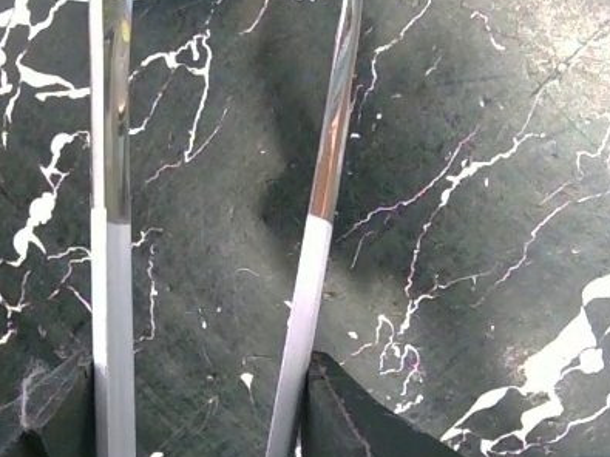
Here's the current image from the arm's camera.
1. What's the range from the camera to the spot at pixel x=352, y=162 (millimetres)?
213 millimetres
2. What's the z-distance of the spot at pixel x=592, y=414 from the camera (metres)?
0.218 metres
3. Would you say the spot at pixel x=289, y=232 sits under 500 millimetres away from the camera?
yes
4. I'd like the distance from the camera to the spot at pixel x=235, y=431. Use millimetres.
247 millimetres
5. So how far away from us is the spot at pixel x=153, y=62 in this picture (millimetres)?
218 millimetres
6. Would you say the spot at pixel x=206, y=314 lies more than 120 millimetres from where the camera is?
yes
